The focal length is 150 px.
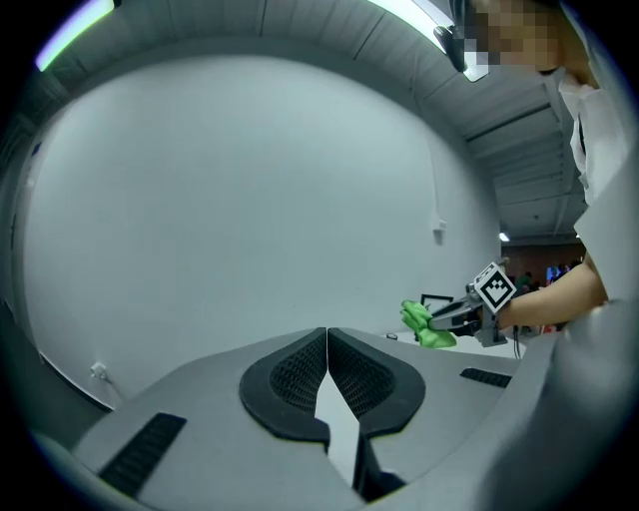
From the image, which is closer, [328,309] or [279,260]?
[279,260]

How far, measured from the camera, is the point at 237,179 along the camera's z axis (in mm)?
439

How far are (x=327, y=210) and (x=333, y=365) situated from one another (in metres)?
0.511

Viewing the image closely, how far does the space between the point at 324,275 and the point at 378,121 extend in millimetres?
878

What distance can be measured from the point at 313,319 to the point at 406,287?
1.553 ft

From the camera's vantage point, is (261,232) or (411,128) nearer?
(261,232)

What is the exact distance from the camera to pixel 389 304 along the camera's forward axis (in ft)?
2.073

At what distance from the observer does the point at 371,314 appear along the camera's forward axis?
60.0 centimetres

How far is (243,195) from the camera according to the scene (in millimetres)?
447

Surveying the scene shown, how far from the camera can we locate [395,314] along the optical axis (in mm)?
645

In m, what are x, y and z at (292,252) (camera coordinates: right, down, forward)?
(-0.100, -0.010, 0.498)

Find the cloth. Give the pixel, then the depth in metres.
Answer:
(427, 321), 0.283 metres

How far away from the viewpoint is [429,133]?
2.658ft

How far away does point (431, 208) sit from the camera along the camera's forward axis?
0.747 meters

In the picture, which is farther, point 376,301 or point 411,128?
point 411,128

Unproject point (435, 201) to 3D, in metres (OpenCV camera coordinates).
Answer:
(0.691, -0.329, 0.763)

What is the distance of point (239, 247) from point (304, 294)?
0.876 ft

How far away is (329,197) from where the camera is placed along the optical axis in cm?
54.4
